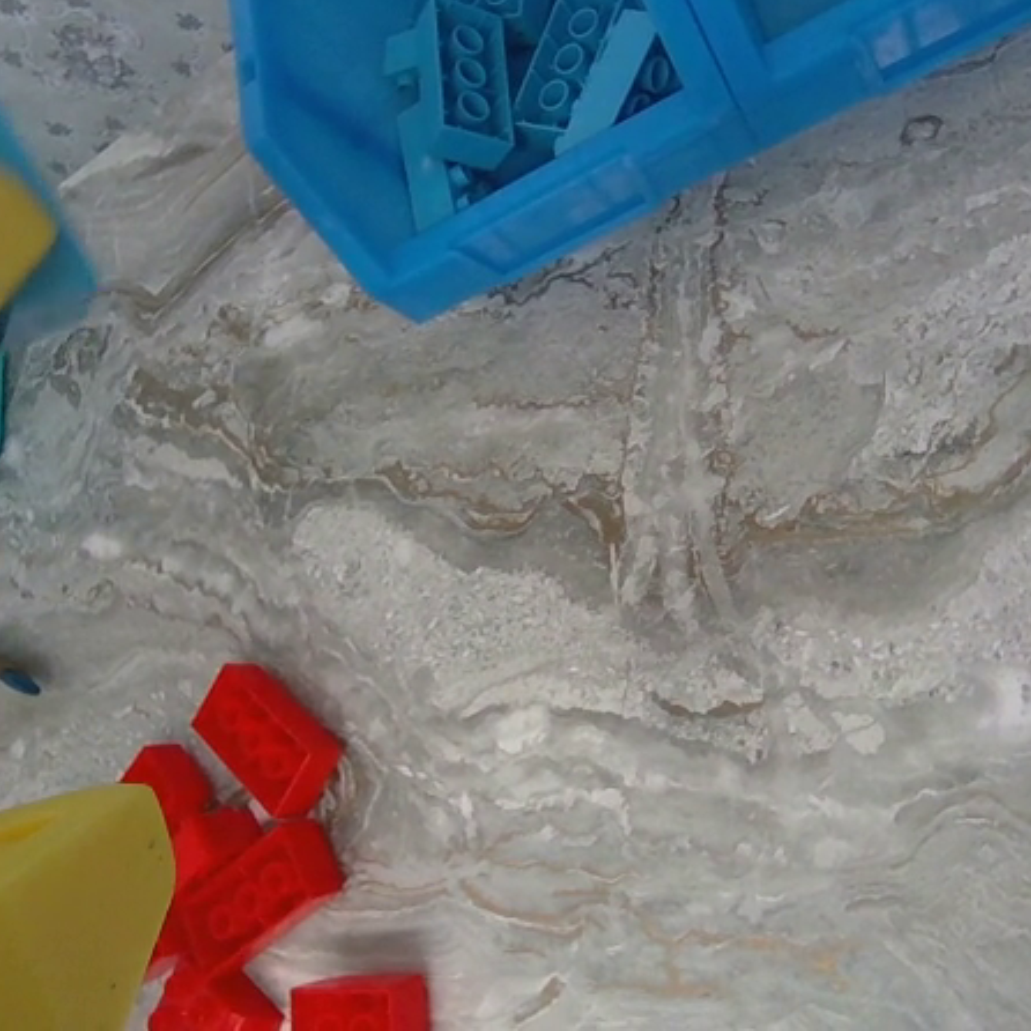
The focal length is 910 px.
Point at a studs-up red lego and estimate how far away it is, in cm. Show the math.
Pixel: (162, 766)
Edges: (140, 751), (198, 811)
Size in pixels = √((198 - 140)² + (811 - 751)²) = 83 px
Real size ≈ 3.7 cm
Depth = focal length × real size / size in pixels = 910 × 3.7 / 83 = 40.6 cm
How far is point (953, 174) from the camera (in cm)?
30.8
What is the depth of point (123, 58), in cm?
52.0
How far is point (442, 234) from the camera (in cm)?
33.4
